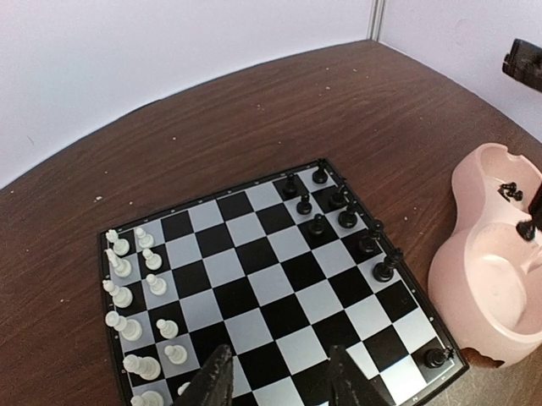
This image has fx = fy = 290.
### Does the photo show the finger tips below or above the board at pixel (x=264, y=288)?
below

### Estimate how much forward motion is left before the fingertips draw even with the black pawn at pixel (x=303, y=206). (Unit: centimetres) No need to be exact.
20 centimetres

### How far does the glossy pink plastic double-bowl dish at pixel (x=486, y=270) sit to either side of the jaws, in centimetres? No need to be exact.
right by 22 centimetres

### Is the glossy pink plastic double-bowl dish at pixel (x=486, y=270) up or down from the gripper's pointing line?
down

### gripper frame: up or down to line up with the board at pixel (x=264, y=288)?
down

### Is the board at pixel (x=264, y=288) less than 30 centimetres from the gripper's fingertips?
yes

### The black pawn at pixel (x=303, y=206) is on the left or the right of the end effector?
right

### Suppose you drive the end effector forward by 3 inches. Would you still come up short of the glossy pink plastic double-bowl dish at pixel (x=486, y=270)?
yes

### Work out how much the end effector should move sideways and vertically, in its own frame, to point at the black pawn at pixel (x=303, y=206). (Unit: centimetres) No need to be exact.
right by 2 centimetres, down by 3 centimetres

